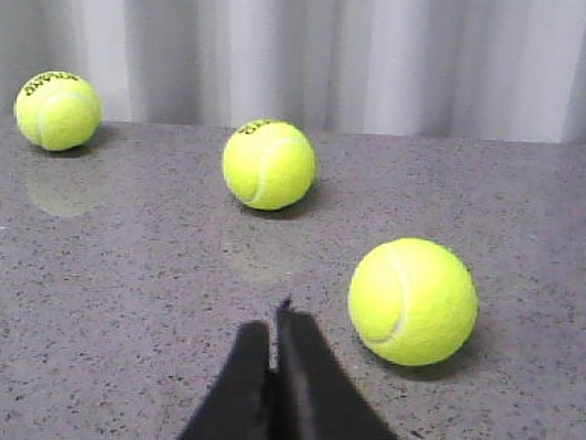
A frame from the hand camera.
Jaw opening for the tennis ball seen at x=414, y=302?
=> 6.7 cm
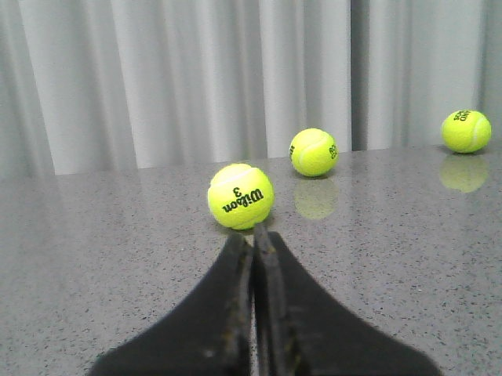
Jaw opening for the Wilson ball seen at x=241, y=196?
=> 6.6 cm
